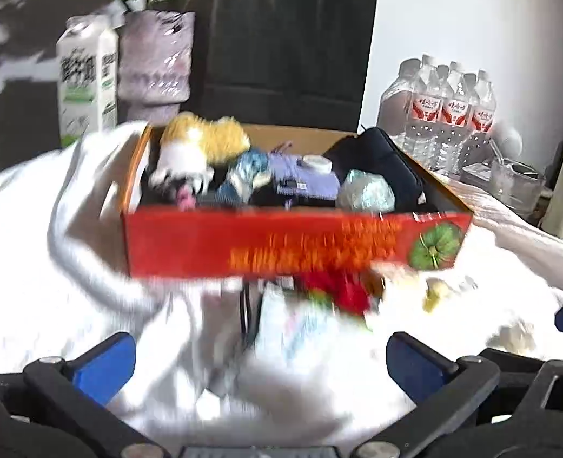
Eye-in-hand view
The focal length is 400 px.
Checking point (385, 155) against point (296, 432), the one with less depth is point (296, 432).
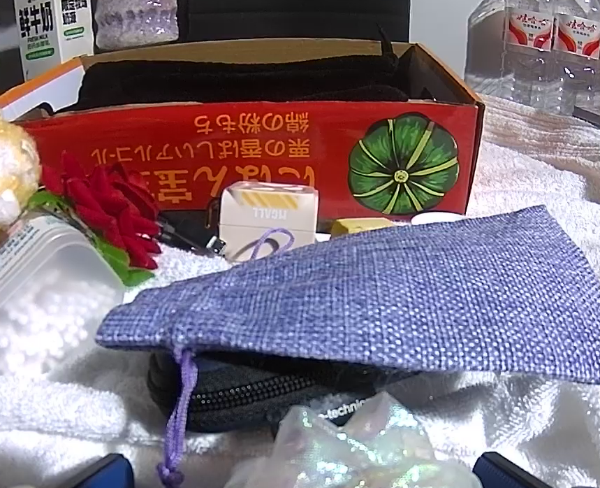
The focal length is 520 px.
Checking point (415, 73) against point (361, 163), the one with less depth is point (361, 163).
